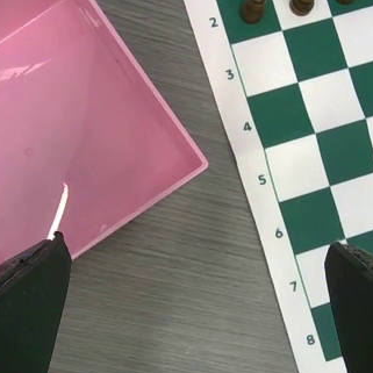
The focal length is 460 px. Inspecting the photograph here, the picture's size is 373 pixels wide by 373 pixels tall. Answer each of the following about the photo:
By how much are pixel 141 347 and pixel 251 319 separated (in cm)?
7.4

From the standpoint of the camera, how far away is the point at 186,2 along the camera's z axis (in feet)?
1.004

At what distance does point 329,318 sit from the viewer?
0.975ft

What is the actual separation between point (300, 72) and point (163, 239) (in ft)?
0.475

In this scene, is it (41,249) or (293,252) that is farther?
(293,252)

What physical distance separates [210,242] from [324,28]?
16.4cm

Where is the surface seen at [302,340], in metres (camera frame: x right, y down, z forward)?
(0.077, 0.102, 0.296)

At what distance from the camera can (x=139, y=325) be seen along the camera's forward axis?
0.295m

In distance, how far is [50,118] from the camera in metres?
0.298

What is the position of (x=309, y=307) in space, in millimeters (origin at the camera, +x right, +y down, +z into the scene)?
(82, 80, 297)

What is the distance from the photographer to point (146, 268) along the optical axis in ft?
0.974

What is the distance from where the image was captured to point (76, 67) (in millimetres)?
300

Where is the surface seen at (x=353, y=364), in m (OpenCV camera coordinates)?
(0.046, 0.049, 0.122)

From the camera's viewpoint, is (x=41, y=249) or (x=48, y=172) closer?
(x=41, y=249)

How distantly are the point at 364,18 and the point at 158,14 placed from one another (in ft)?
0.462

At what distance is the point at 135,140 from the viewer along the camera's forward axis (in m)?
0.299

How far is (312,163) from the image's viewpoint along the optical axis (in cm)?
30.2

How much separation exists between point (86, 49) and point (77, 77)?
0.019 m

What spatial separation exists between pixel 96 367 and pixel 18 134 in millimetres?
158

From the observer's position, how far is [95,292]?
295 millimetres

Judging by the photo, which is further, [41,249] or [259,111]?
[259,111]
